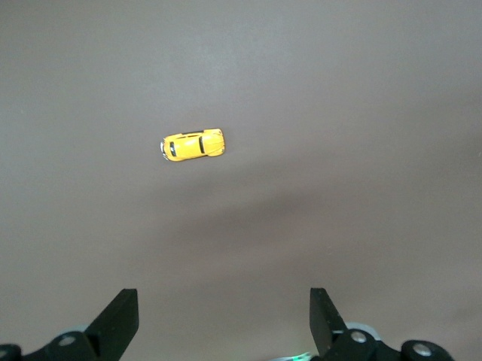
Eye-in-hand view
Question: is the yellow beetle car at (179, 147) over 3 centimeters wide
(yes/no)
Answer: yes

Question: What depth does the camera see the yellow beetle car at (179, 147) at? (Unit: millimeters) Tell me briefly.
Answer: From the lens, the yellow beetle car at (179, 147) is about 506 millimeters away.

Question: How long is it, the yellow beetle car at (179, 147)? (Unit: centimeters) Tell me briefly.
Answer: Taking its longest dimension, the yellow beetle car at (179, 147) measures about 11.2 centimeters.

